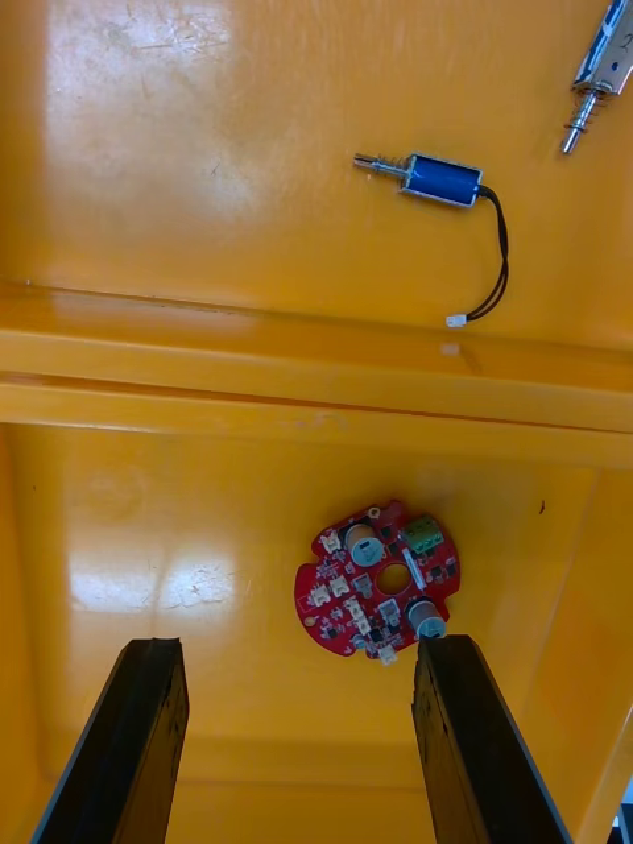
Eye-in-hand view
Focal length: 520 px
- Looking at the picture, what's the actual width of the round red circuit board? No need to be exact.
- 9 cm.
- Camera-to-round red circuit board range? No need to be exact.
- 27 cm.
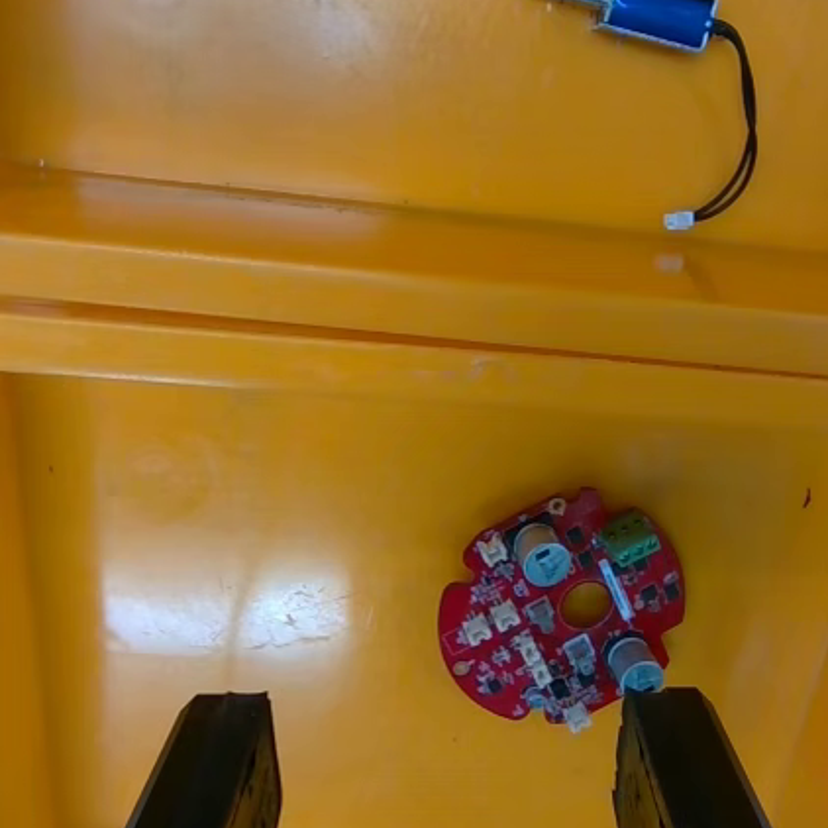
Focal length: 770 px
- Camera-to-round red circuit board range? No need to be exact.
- 27 cm.
